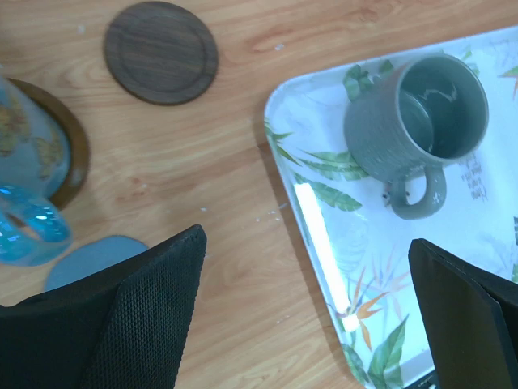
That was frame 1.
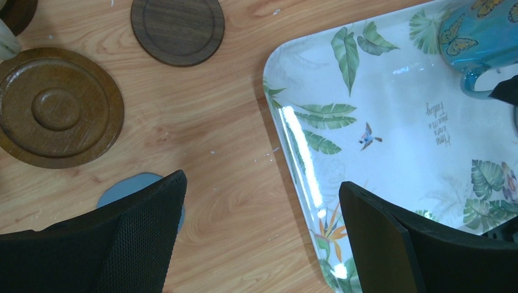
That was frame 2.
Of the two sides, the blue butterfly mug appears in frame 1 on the left.
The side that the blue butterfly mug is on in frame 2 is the right.
